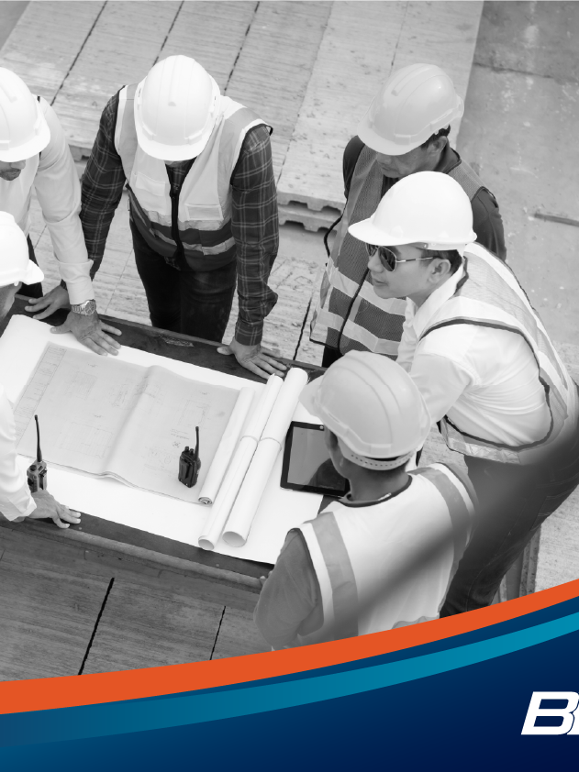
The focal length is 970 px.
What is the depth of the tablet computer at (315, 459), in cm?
361.9
